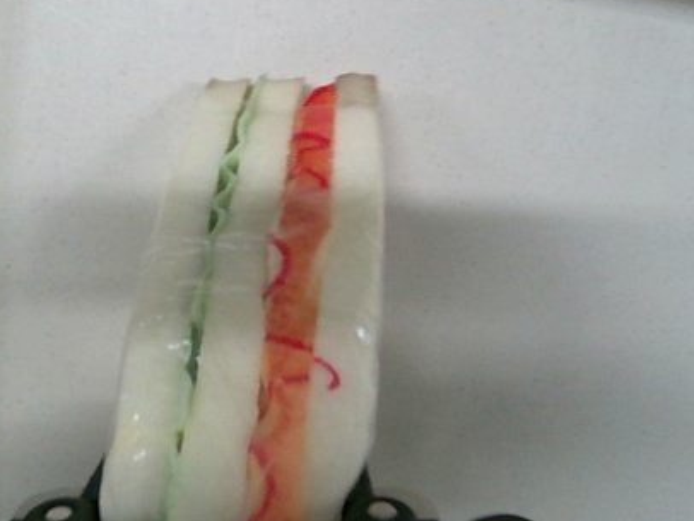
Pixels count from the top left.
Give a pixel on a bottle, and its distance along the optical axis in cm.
I don't see the bottle anywhere in the frame.
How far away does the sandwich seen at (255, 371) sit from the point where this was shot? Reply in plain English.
The distance between the lens and the sandwich seen at (255, 371) is 12.1 centimetres.
